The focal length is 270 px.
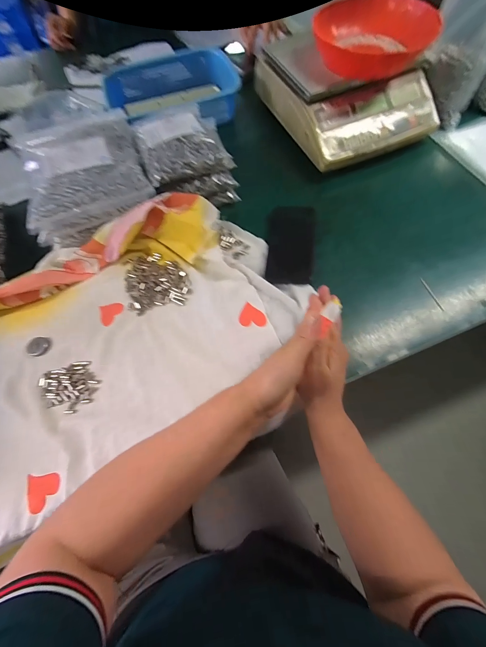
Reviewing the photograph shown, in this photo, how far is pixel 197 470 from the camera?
9.34 inches

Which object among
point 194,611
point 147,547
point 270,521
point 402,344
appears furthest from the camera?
point 270,521

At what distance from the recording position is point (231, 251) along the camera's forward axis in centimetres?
47.3

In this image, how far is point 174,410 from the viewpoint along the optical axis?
36.9cm

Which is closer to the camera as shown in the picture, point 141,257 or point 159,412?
point 159,412

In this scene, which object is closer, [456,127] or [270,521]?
[270,521]

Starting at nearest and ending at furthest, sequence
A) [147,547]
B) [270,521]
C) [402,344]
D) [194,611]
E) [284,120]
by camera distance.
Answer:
[147,547]
[194,611]
[402,344]
[270,521]
[284,120]

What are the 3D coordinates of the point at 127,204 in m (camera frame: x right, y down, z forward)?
(-0.187, -0.194, 0.436)

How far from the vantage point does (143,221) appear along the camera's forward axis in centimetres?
43.7

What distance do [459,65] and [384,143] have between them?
0.617 feet

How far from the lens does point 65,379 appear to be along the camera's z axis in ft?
1.27

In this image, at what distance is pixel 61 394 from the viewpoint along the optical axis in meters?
0.38

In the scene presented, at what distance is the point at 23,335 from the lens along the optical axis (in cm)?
41.9

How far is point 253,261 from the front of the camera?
461 millimetres

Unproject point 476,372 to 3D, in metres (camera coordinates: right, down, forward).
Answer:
(1.127, 0.237, 1.298)

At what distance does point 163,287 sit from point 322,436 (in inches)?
12.64

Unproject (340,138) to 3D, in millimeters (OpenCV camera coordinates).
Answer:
(180, -341, 494)

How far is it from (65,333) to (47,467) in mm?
189

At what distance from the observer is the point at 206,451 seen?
0.790 feet

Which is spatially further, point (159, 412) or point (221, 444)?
point (159, 412)

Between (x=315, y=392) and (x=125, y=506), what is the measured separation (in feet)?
0.67

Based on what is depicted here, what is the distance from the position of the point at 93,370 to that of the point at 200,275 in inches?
8.60

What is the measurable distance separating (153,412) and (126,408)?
0.04 meters
